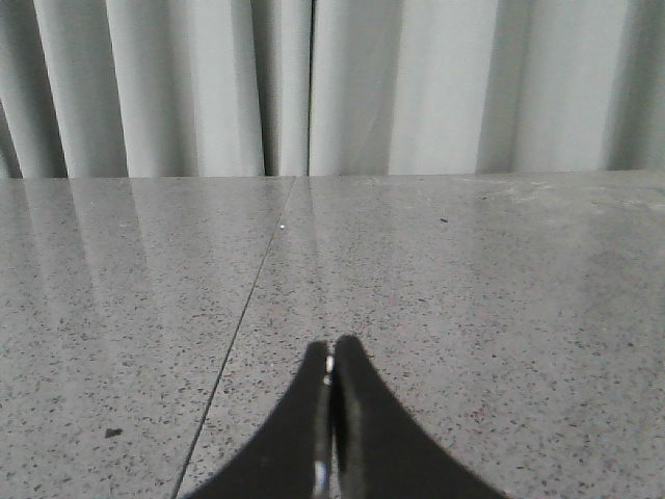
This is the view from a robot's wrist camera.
Point (394, 303) further away than the pale pleated curtain at (333, 84)? Yes or no? No
is point (495, 159) further away than 400 millimetres from cam
Yes or no? Yes
How far does the camera sit from point (311, 160)? 699 millimetres
Is point (103, 107) more in the foreground than point (540, 370)? Yes or no? No
